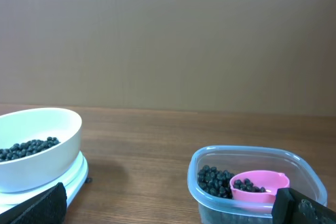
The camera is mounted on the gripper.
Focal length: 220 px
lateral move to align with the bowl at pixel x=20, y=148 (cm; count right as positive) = -24.8
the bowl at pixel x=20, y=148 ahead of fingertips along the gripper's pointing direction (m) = 0.225
